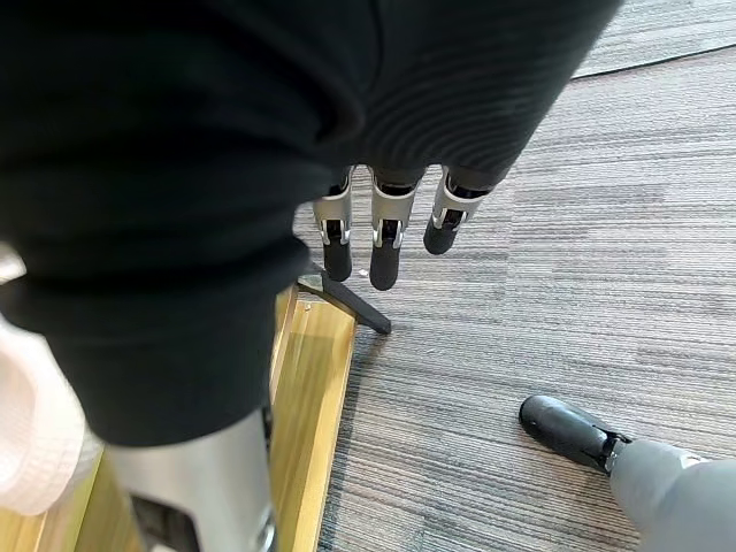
**Could you check which is nearer to the camera, the point at column 71, row 487 or the point at column 17, row 130?**
The point at column 17, row 130

**distance camera the point at column 721, row 255**
Approx. 46.5 cm

**How far does the point at column 573, row 365 lie from the point of view of this shot?**
Approx. 49.6 cm

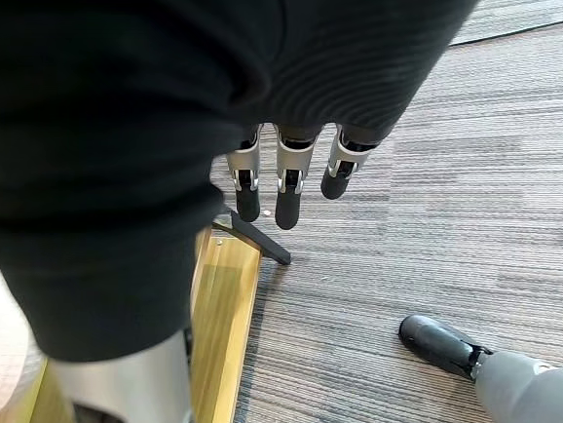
**Could you check which is nearer to the camera, the point at column 240, row 110 or the point at column 514, row 406?**
The point at column 240, row 110

**distance camera the point at column 412, row 386**
Approx. 47.2 cm

**How far does the point at column 240, row 311 lie from the point of view of this shot?**
Approx. 49.8 cm

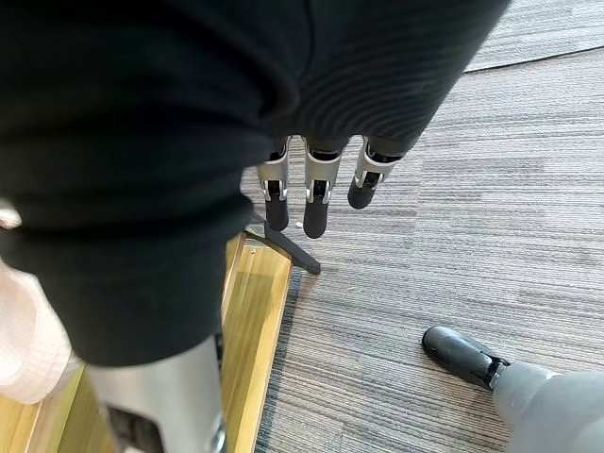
**Could you check which is nearer to the camera, the point at column 236, row 339 or the point at column 576, row 390?**
The point at column 576, row 390

**distance camera the point at column 532, row 281**
Approx. 47.6 cm

**How far does the point at column 400, row 337 lie from the point of view of this shot?**
Approx. 52.4 cm

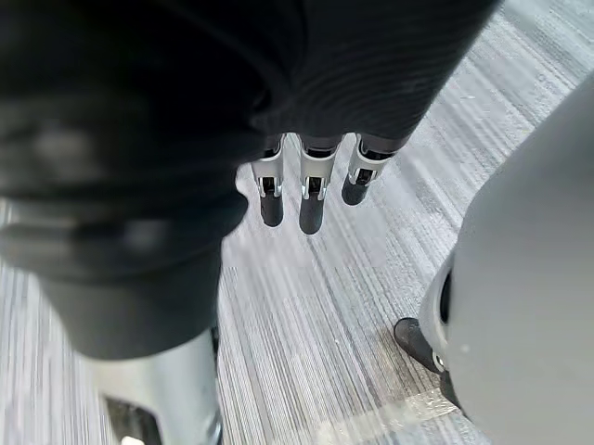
**Could you check which is nearer to the camera, the point at column 587, row 235 or the point at column 398, row 190?**
The point at column 587, row 235

**distance camera the point at column 70, row 423**
Approx. 72.3 cm

**How far does the point at column 272, row 171 lie from the point of view of this shot?**
Approx. 12.8 cm

